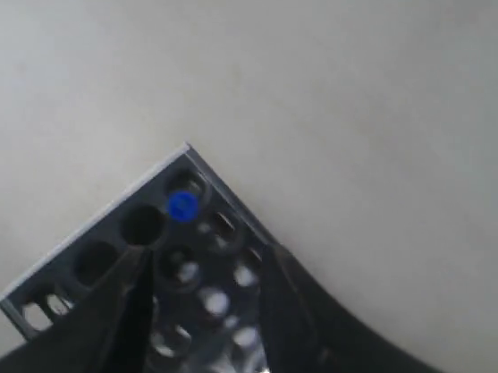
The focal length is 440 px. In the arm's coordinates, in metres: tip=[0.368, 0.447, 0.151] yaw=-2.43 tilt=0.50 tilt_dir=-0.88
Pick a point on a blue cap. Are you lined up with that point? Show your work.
Blue cap: at (182, 204)
Where the gripper would land: (203, 256)
Offset right in the picture ≈ -0.009 m
Offset up in the picture ≈ 0.022 m
Picture right, in the arm's axes = (cos(yaw), sin(yaw)) = (cos(-2.43), sin(-2.43)) = (-0.757, -0.653)
Picture up, in the arm's axes = (-sin(yaw), cos(yaw)) = (0.653, -0.757)
Move = offset right × picture right + offset up × picture up = -0.009 × (-0.757, -0.653) + 0.022 × (0.653, -0.757) = (0.021, -0.011) m
Goal = tip + move = (0.368, 0.447) + (0.021, -0.011) = (0.389, 0.436) m
Length of the move = √(0.021² + (-0.011)²) = 0.024 m
Lined up (within 0.02 m)? 0.024 ≥ 0.02, so no
